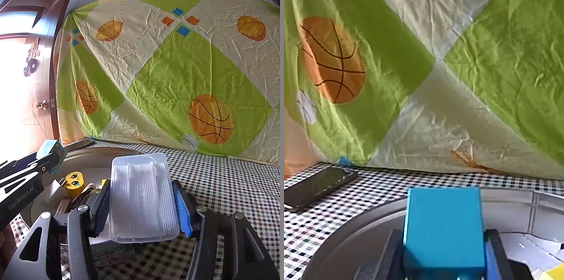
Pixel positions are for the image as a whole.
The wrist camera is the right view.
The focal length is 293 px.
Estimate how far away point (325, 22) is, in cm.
44.3
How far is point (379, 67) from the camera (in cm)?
46.3
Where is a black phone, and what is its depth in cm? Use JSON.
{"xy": [313, 188], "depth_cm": 43.3}
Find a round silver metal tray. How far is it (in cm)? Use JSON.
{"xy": [337, 249], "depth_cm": 21.5}
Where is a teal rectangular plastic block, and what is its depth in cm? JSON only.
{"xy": [443, 235], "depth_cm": 11.1}
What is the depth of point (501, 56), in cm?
41.7
